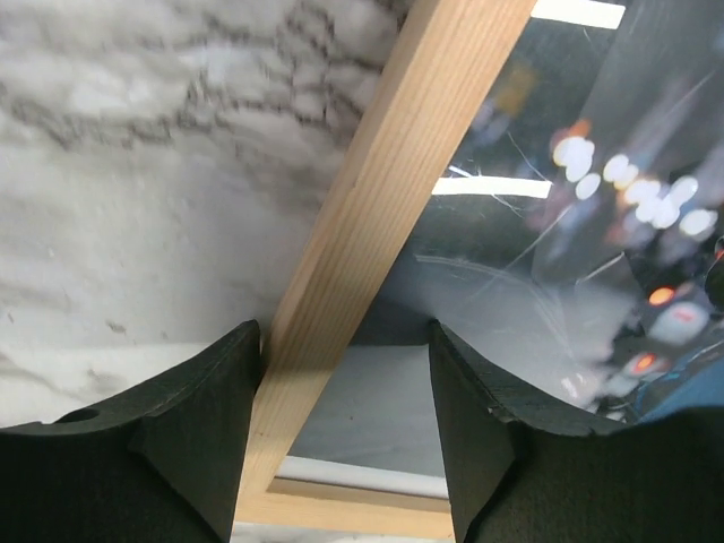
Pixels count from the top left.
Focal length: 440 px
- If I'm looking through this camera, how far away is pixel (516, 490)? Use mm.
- Roughly 66 millimeters
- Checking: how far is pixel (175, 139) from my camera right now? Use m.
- Roughly 0.116 meters
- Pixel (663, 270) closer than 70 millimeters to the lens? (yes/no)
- No
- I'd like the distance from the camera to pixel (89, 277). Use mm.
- Roughly 132 millimeters
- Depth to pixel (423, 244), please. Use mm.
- Roughly 143 millimeters
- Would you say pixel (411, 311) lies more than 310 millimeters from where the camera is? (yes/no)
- No
